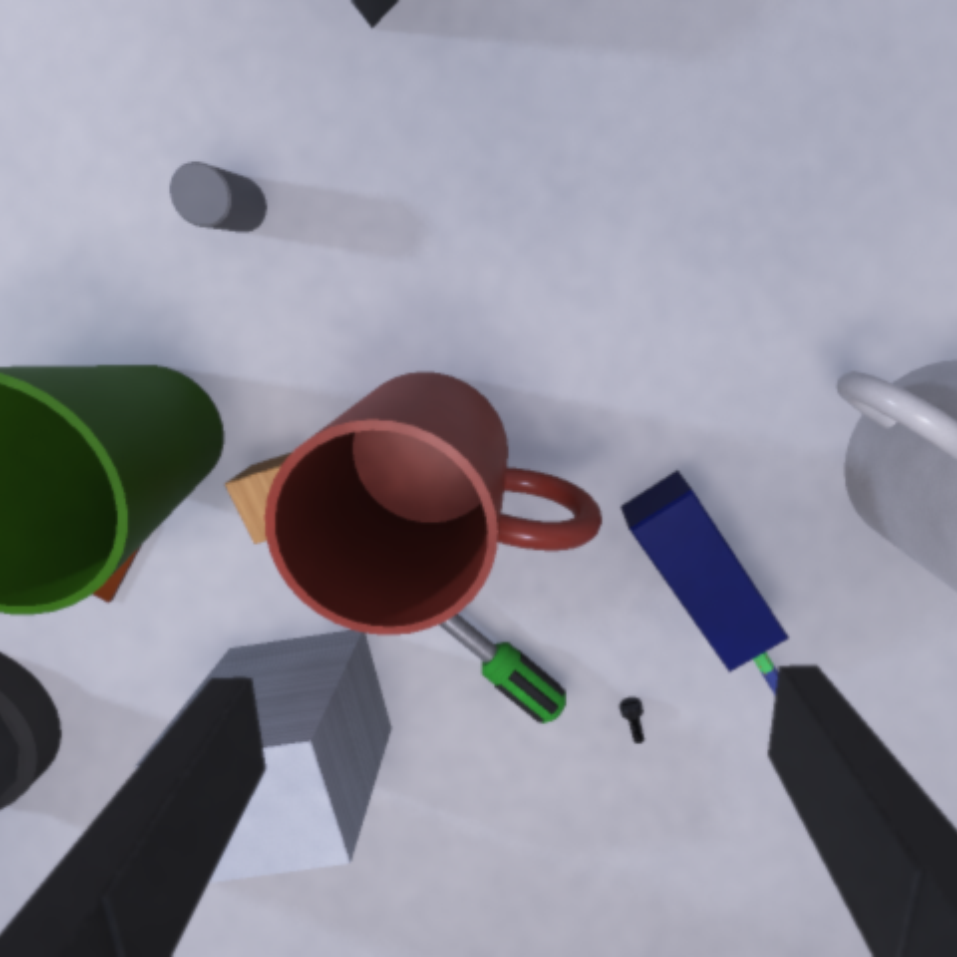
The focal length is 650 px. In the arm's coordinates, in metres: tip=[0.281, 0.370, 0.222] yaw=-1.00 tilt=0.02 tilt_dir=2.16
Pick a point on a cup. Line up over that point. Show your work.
Cup: at (38, 483)
Spot straight below the gripper: (526, 438)
Offset right in the picture ~ -0.185 m
Offset up in the picture ~ -0.006 m
Picture right, in the arm's axes = (cos(yaw), sin(yaw)) = (cos(-1.00), sin(-1.00)) = (0.540, -0.841)
Picture up, in the arm's axes = (-sin(yaw), cos(yaw)) = (0.841, 0.540)
Move = offset right * picture right + offset up * picture up = -0.185 * (0.540, -0.841) + (-0.006) * (0.841, 0.540) = (-0.105, 0.152) m
New position = tip + move = (0.281, 0.370) + (-0.105, 0.152) = (0.176, 0.522) m
Distance to move = sqrt((-0.105)**2 + 0.152**2) = 0.185 m
Already lined up (within 0.02 m)? 0.185 >= 0.02, so no
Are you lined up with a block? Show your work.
Block: at (702, 571)
Spot straight below the gripper: (526, 438)
Offset right in the picture ~ 0.072 m
Offset up in the picture ~ -0.050 m
Picture right, in the arm's axes = (cos(yaw), sin(yaw)) = (cos(-1.00), sin(-1.00)) = (0.540, -0.841)
Picture up, in the arm's axes = (-sin(yaw), cos(yaw)) = (0.841, 0.540)
Move = offset right * picture right + offset up * picture up = 0.072 * (0.540, -0.841) + (-0.050) * (0.841, 0.540) = (-0.003, -0.088) m
New position = tip + move = (0.281, 0.370) + (-0.003, -0.088) = (0.278, 0.282) m
Distance to move = sqrt((-0.003)**2 + (-0.088)**2) = 0.088 m
Lined up (within 0.02 m)? 0.088 >= 0.02, so no
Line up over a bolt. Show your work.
Bolt: at (633, 716)
Spot straight below the gripper: (526, 438)
Offset right in the picture ~ 0.050 m
Offset up in the picture ~ -0.135 m
Picture right, in the arm's axes = (cos(yaw), sin(yaw)) = (cos(-1.00), sin(-1.00)) = (0.540, -0.841)
Picture up, in the arm's axes = (-sin(yaw), cos(yaw)) = (0.841, 0.540)
Move = offset right * picture right + offset up * picture up = 0.050 * (0.540, -0.841) + (-0.135) * (0.841, 0.540) = (-0.087, -0.115) m
New position = tip + move = (0.281, 0.370) + (-0.087, -0.115) = (0.194, 0.255) m
Distance to move = sqrt((-0.087)**2 + (-0.115)**2) = 0.144 m
Already lined up (within 0.02 m)? 0.144 >= 0.02, so no
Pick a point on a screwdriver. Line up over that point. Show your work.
Screwdriver: at (511, 672)
Spot straight below the gripper: (526, 438)
Offset right in the picture ~ -0.008 m
Offset up in the picture ~ -0.105 m
Picture right, in the arm's axes = (cos(yaw), sin(yaw)) = (cos(-1.00), sin(-1.00)) = (0.540, -0.841)
Picture up, in the arm's axes = (-sin(yaw), cos(yaw)) = (0.841, 0.540)
Move = offset right * picture right + offset up * picture up = -0.008 * (0.540, -0.841) + (-0.105) * (0.841, 0.540) = (-0.093, -0.050) m
New position = tip + move = (0.281, 0.370) + (-0.093, -0.050) = (0.188, 0.320) m
Distance to move = sqrt((-0.093)**2 + (-0.050)**2) = 0.106 m
Already lined up (within 0.02 m)? 0.106 >= 0.02, so no
